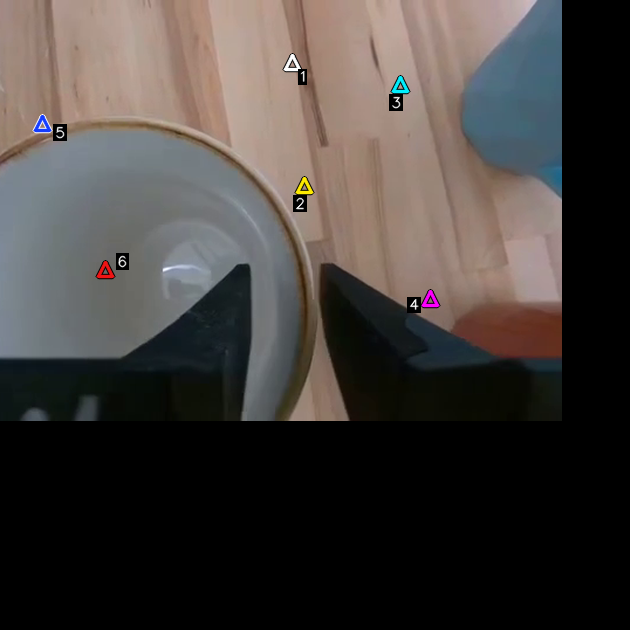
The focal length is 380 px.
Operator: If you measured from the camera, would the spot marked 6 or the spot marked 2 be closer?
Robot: The spot marked 6 sits closer.
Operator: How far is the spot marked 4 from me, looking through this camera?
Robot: It's roughly 20.9 cm from the lens.
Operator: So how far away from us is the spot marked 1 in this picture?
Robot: About 22.2 cm.
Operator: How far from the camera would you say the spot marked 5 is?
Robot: Around 21.0 cm.
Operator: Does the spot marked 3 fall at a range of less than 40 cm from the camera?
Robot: Yes.
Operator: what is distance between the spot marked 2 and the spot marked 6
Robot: Roughly 11.6 cm in a straight line.
